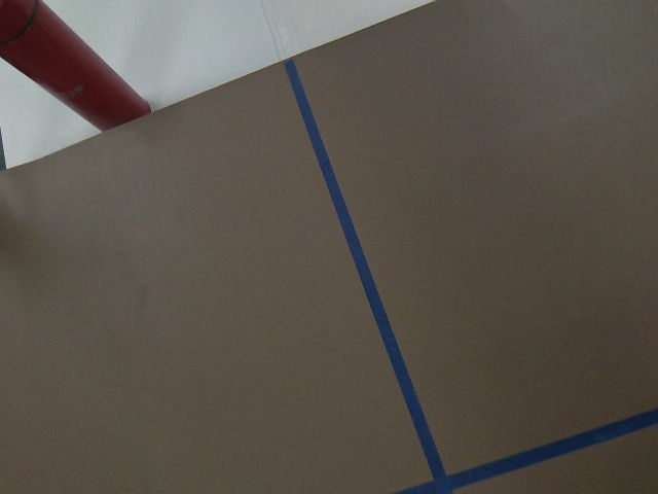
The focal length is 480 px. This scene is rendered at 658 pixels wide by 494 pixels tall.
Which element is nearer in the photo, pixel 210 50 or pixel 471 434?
pixel 471 434

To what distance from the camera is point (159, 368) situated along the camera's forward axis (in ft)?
1.356

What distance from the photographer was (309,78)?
17.68 inches

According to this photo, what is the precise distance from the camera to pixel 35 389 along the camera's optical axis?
0.427 meters

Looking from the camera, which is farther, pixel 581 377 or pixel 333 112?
pixel 333 112

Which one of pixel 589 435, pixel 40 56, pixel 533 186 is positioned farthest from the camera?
pixel 40 56

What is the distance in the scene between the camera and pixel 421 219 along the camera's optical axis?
40.5cm

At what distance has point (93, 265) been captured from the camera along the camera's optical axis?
17.51 inches

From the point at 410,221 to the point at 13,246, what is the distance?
0.380 m

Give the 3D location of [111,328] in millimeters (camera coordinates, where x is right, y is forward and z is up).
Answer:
(-195, 428, -71)

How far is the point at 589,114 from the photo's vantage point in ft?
1.318

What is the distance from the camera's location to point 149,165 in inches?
18.01

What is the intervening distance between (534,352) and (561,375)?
0.082 feet

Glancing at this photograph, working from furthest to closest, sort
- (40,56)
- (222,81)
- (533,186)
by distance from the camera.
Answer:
(222,81)
(40,56)
(533,186)

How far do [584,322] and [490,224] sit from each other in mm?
103

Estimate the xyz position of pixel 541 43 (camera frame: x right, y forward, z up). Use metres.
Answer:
(0.187, 0.422, 0.182)

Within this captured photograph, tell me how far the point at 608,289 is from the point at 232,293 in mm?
304

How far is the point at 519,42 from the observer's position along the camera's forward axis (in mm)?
425

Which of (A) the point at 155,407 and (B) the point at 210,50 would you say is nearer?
(A) the point at 155,407

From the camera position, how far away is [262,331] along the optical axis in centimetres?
40.6

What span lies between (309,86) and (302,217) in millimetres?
127

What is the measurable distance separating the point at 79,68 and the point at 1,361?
0.288 meters

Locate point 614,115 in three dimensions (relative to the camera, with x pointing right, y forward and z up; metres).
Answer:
(0.238, 0.398, 0.112)
